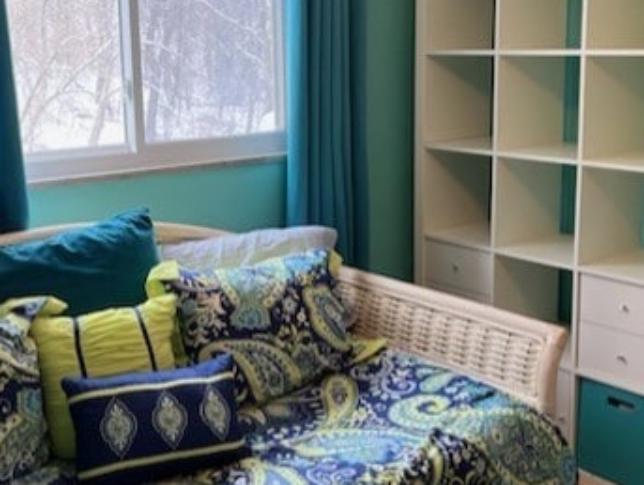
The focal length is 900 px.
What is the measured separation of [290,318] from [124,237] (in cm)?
50

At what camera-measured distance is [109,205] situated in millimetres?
2773

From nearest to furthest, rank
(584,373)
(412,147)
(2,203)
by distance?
(2,203) < (584,373) < (412,147)

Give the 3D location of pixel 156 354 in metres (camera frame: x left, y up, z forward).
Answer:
(0.40, -0.27, 2.21)

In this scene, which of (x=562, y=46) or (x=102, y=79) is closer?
(x=102, y=79)

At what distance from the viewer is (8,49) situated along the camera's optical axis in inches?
93.6

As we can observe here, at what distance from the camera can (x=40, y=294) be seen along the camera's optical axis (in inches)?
89.5

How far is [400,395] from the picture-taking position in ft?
7.73

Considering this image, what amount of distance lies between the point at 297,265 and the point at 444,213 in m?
1.08

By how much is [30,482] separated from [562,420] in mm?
1819

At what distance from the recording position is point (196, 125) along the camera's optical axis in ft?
9.68

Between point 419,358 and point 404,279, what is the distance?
1.05m

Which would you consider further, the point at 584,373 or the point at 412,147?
the point at 412,147

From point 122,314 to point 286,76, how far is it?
1.18m

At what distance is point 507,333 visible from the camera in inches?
95.1

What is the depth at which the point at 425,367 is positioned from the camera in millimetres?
2496

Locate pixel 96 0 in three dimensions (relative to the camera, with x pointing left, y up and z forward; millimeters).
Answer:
(676, 724, 2671)

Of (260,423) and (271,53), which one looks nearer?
(260,423)

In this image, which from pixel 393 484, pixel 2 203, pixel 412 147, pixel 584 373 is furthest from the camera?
pixel 412 147

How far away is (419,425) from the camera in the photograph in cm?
217

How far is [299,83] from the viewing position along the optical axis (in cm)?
298

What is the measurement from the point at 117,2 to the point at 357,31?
2.78 ft

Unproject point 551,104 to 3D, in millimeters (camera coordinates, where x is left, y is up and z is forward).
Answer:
(-840, 506, 3247)
